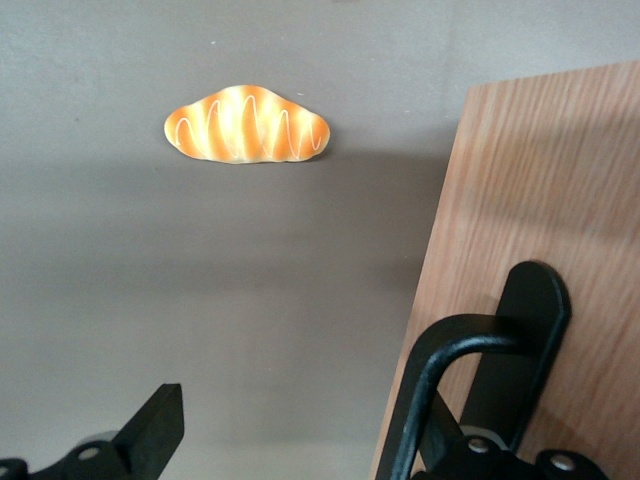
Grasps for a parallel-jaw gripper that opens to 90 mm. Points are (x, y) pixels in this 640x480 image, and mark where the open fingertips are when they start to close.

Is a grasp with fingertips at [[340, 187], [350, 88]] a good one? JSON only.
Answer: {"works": false, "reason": "misses"}

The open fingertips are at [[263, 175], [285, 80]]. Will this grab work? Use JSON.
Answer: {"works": true}

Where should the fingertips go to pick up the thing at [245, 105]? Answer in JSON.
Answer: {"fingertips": [[246, 73], [253, 173]]}

